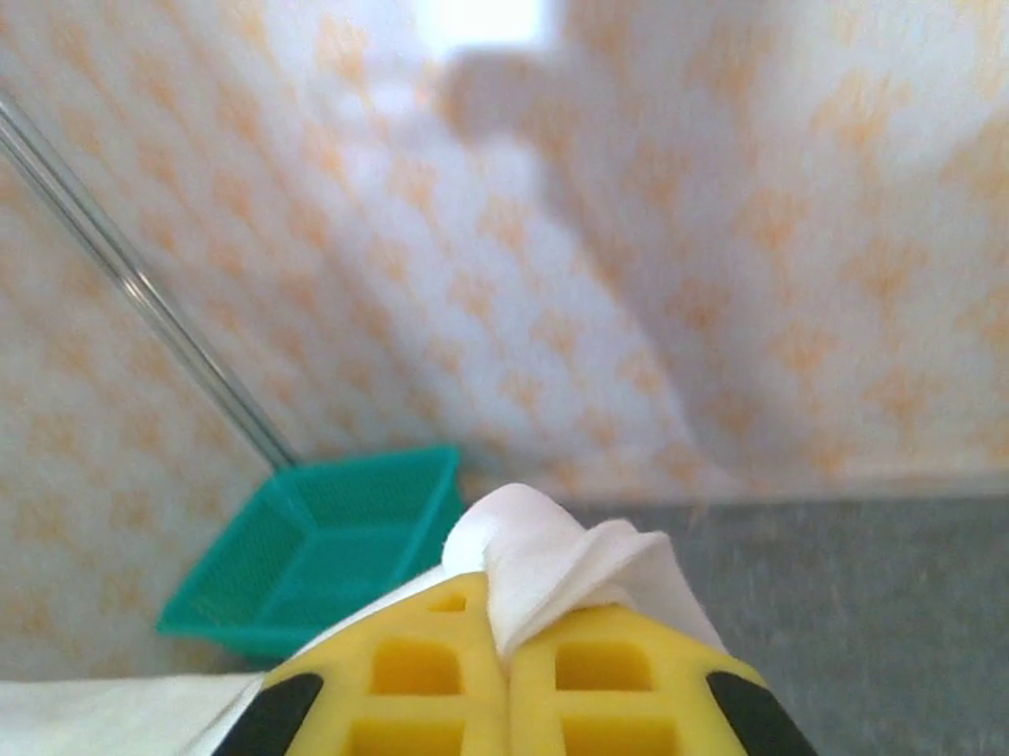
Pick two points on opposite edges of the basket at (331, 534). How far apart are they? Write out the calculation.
Physical span ~ 38.4 cm
Edges: (170, 634), (457, 456)
Span in the image = sqrt((457 - 170)**2 + (634 - 456)**2) = 338 px
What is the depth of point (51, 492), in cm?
67.5
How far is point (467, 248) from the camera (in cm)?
59.3
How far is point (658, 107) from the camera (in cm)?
45.7
